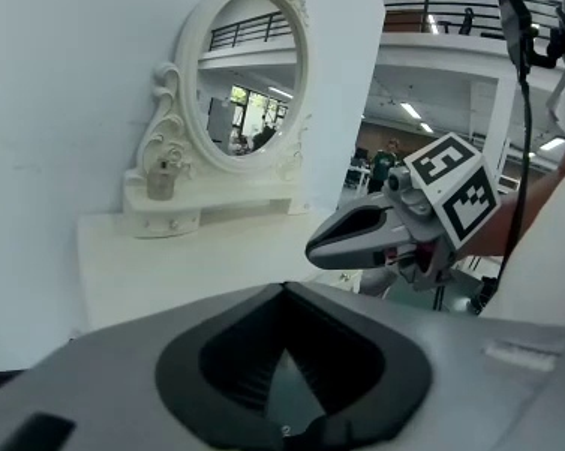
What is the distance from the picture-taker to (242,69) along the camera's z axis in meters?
0.667

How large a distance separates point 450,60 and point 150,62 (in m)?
3.105

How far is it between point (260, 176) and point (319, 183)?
57.5 cm

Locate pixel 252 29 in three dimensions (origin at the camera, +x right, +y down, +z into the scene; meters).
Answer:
(-0.103, -0.674, 0.593)

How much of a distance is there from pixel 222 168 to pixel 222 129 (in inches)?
5.49

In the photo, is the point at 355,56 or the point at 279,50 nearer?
the point at 279,50

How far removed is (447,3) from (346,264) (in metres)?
4.058

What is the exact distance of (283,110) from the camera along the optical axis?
35.84 inches

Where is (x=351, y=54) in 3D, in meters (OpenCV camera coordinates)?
(0.434, -1.013, 1.087)

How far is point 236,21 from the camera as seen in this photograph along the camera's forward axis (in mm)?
535

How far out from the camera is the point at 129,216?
1.720 feet

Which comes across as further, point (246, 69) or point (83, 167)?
point (246, 69)

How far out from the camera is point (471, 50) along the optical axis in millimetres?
1615

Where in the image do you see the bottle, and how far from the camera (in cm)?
(165, 176), 56.6 cm

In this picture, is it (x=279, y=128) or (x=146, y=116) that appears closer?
(x=146, y=116)

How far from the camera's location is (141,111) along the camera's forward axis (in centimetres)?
51.6

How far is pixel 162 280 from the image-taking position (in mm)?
461

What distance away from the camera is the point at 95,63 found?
1.217ft
